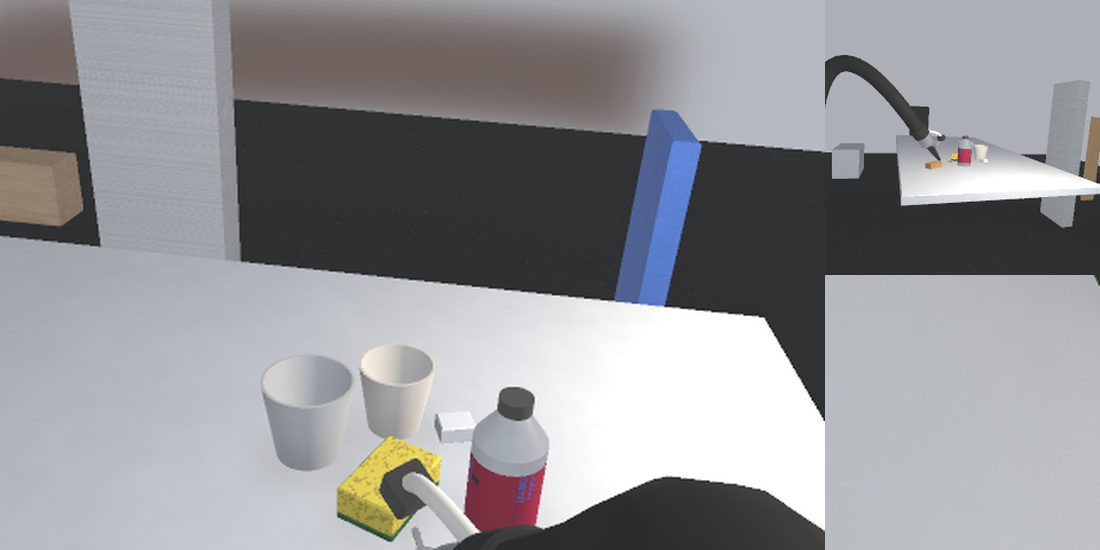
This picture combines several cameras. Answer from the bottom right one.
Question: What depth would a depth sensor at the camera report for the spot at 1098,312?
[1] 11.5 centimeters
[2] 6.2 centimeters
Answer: 1

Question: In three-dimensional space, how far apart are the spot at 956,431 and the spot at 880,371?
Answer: 1.5 centimeters.

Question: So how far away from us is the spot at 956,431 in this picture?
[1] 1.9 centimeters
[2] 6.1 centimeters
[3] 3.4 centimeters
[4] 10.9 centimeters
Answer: 4

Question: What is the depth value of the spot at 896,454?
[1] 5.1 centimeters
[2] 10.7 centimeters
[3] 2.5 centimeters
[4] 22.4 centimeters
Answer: 2

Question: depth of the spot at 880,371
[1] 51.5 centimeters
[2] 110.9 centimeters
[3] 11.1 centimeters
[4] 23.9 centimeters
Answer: 3

